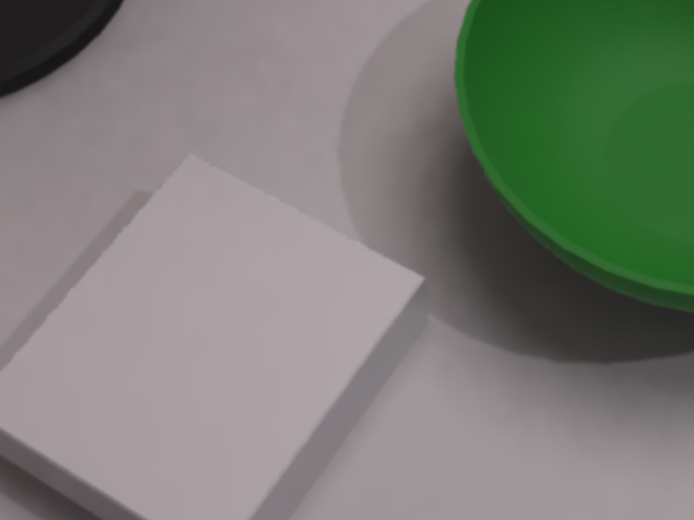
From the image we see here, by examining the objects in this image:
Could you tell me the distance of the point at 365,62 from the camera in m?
0.58

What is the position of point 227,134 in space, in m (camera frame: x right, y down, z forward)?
(-0.043, -0.045, 0.564)

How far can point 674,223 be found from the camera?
1.719ft

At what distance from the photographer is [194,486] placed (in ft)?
1.51

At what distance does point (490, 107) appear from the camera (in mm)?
521

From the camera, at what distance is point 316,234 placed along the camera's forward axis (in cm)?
50.2

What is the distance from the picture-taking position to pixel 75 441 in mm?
472

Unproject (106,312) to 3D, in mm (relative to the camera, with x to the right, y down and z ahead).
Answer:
(-75, 16, 494)

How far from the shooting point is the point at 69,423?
0.47 meters

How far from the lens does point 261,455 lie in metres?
0.46
